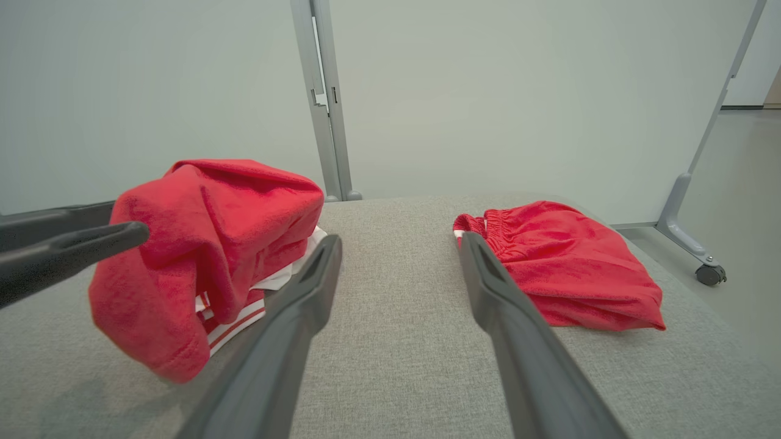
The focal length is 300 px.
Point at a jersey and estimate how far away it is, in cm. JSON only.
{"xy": [208, 244], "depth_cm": 17.5}
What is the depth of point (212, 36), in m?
0.599
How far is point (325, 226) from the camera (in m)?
0.398
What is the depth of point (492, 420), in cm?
19.0
